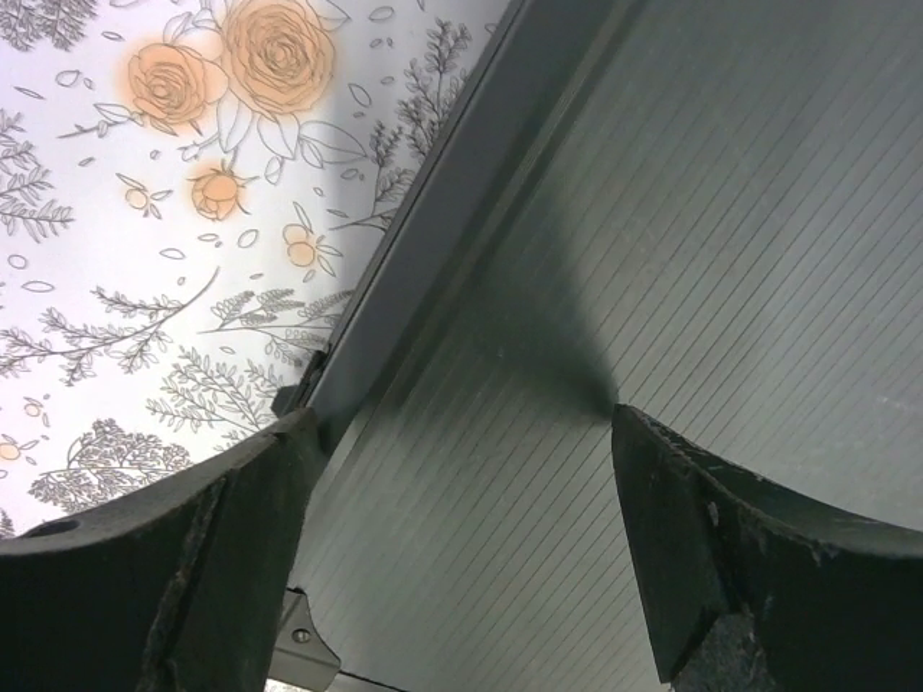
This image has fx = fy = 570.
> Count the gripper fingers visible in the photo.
two
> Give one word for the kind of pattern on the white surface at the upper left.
floral
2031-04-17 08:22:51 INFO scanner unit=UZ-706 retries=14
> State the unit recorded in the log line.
UZ-706
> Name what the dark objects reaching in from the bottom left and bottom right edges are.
gripper fingers
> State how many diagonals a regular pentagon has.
five
> What lateral correction lines the TCP up with the metal corner fitting at pixel 303,640? (in inches)
left 1.9 in
